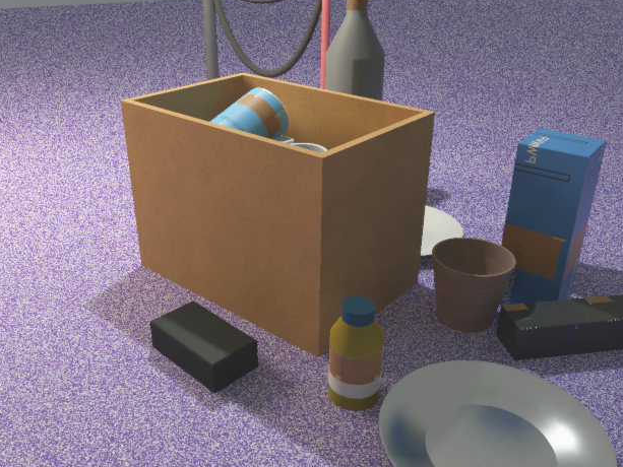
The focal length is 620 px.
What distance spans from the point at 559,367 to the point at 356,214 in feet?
0.860

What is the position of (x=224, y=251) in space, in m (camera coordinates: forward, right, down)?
(0.690, -0.097, 0.020)

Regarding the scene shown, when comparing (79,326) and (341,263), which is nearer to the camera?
(341,263)

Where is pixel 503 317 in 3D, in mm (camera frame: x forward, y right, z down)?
(664, 205, 89)

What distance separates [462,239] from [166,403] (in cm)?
37.4

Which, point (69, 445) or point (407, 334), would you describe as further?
point (407, 334)

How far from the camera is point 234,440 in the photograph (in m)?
0.543

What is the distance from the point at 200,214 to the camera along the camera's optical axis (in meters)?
0.694

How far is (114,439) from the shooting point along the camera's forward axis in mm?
543

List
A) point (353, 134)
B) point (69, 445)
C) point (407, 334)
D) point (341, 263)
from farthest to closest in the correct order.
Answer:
point (353, 134), point (407, 334), point (341, 263), point (69, 445)

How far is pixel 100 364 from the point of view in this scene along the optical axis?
63.3 centimetres

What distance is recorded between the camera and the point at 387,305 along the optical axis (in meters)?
0.738

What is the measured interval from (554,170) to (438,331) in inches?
8.36

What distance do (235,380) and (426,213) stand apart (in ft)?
1.470

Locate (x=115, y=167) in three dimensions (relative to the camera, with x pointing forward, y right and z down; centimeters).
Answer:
(114.2, -36.2, -12.3)

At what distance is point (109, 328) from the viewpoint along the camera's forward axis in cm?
69.0

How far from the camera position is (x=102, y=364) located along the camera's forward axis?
633 mm

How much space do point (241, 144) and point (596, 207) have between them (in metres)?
0.657

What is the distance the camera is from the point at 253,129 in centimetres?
71.9

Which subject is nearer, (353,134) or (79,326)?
(79,326)

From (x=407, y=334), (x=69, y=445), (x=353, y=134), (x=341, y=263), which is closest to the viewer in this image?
(x=69, y=445)

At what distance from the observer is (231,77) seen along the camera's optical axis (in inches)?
32.67

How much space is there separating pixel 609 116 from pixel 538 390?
111.5 cm
